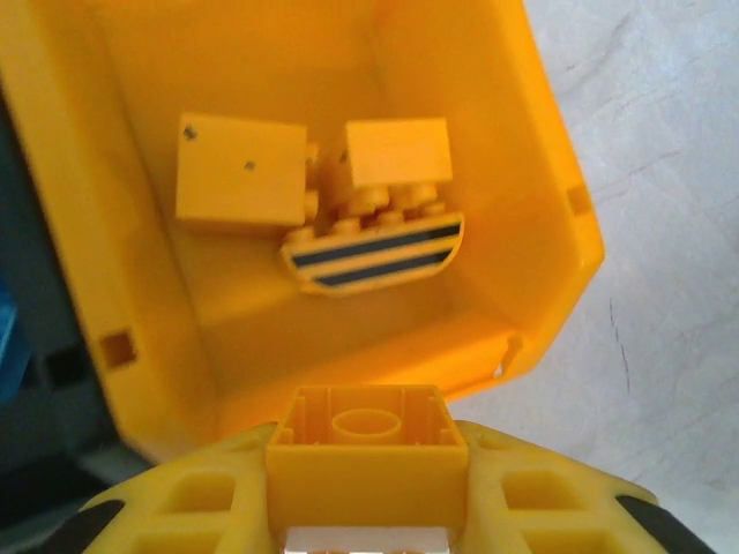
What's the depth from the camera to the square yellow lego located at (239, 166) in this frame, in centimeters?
13.9 cm
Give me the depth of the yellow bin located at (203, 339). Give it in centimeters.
16.2 cm
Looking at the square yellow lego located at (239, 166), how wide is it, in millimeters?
38 mm
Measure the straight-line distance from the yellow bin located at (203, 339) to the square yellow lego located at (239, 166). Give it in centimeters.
6.4 cm
